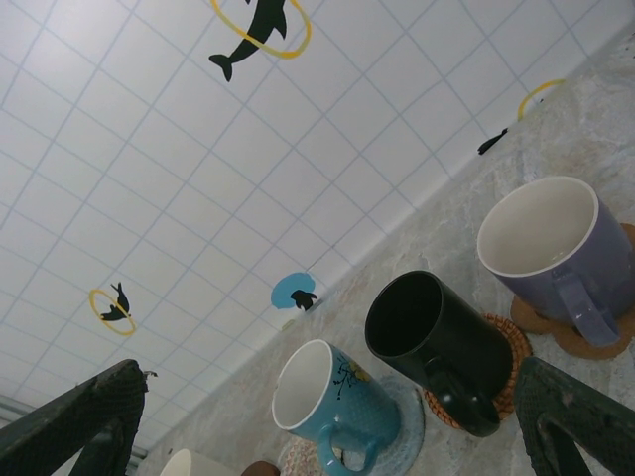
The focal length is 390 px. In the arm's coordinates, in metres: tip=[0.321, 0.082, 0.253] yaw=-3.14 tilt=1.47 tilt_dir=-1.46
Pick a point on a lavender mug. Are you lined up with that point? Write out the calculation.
Lavender mug: pixel (552, 242)
Where the gripper would land if lowered vertically: below the picture
Gap right in the picture ≈ 0.050 m
Gap up in the picture ≈ 0.208 m
Picture right, in the arm's axes = (cos(yaw), sin(yaw)) = (cos(-3.14), sin(-3.14)) = (-1.000, -0.002)
Picture up, in the arm's axes = (-sin(yaw), cos(yaw)) = (0.002, -1.000)
Move = gap right × picture right + gap up × picture up = 0.050 × (-1.000, -0.002) + 0.208 × (0.002, -1.000) = (-0.050, -0.208) m
New position = tip + move = (0.321, 0.082) + (-0.050, -0.208) = (0.271, -0.126) m
Distance to move = √((-0.050)² + (-0.208)²) = 0.214 m
Lined up (within 0.02 m)? 0.214 ≥ 0.02, so no
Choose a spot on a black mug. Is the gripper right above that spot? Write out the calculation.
Black mug: pixel (454, 342)
Where the gripper would land if lowered vertically: below the picture
Gap right in the picture ≈ -0.042 m
Gap up in the picture ≈ 0.133 m
Picture right, in the arm's axes = (cos(yaw), sin(yaw)) = (cos(-3.14), sin(-3.14)) = (-1.000, -0.002)
Picture up, in the arm's axes = (-sin(yaw), cos(yaw)) = (0.002, -1.000)
Move = gap right × picture right + gap up × picture up = -0.042 × (-1.000, -0.002) + 0.133 × (0.002, -1.000) = (0.042, -0.133) m
New position = tip + move = (0.321, 0.082) + (0.042, -0.133) = (0.363, -0.051) m
Distance to move = √(0.042² + (-0.133)²) = 0.139 m
Lined up (within 0.02 m)? 0.139 ≥ 0.02, so no
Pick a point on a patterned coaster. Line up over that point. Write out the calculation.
Patterned coaster: pixel (521, 349)
Where the gripper would land if lowered vertically: below the picture
Gap right in the picture ≈ -0.022 m
Gap up in the picture ≈ 0.155 m
Picture right, in the arm's axes = (cos(yaw), sin(yaw)) = (cos(-3.14), sin(-3.14)) = (-1.000, -0.002)
Picture up, in the arm's axes = (-sin(yaw), cos(yaw)) = (0.002, -1.000)
Move = gap right × picture right + gap up × picture up = -0.022 × (-1.000, -0.002) + 0.155 × (0.002, -1.000) = (0.022, -0.155) m
New position = tip + move = (0.321, 0.082) + (0.022, -0.155) = (0.343, -0.073) m
Distance to move = √(0.022² + (-0.155)²) = 0.157 m
Lined up before the move (within 0.02 m)? 0.157 ≥ 0.02, so no
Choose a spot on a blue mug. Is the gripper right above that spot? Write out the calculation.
Blue mug: pixel (327, 402)
Where the gripper would land if lowered vertically: below the picture
Gap right in the picture ≈ -0.149 m
Gap up in the picture ≈ 0.123 m
Picture right, in the arm's axes = (cos(yaw), sin(yaw)) = (cos(-3.14), sin(-3.14)) = (-1.000, -0.002)
Picture up, in the arm's axes = (-sin(yaw), cos(yaw)) = (0.002, -1.000)
Move = gap right × picture right + gap up × picture up = -0.149 × (-1.000, -0.002) + 0.123 × (0.002, -1.000) = (0.149, -0.123) m
New position = tip + move = (0.321, 0.082) + (0.149, -0.123) = (0.470, -0.041) m
Distance to move = √(0.149² + (-0.123)²) = 0.193 m
Lined up (within 0.02 m)? 0.193 ≥ 0.02, so no
